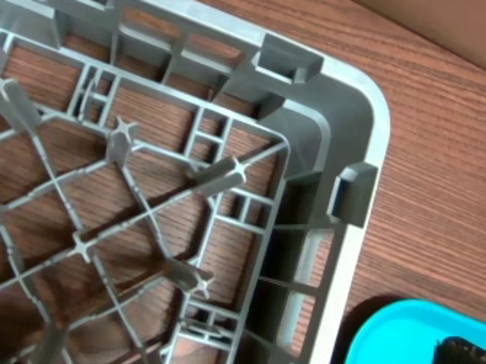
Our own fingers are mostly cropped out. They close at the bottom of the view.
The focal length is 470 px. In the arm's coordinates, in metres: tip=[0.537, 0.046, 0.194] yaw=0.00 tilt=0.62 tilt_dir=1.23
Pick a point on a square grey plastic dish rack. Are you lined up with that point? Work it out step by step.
Square grey plastic dish rack: at (315, 114)
Spot straight below the gripper: (131, 283)
Gap right in the image ≈ 0.090 m
Gap up in the image ≈ 0.093 m
Image right, in the arm's axes = (cos(yaw), sin(yaw)) = (cos(0.00), sin(0.00)) = (1.000, 0.000)
Image up, in the arm's axes = (-sin(yaw), cos(yaw)) = (0.000, 1.000)
Move = gap right * image right + gap up * image up = 0.090 * (1.000, 0.000) + 0.093 * (0.000, 1.000) = (0.090, 0.093) m
New position = tip + move = (0.537, 0.046) + (0.090, 0.093) = (0.627, 0.139) m
Length of the move = sqrt(0.090^2 + 0.093^2) = 0.129 m
Lined up (within 0.02 m)? 0.129 >= 0.02, so no
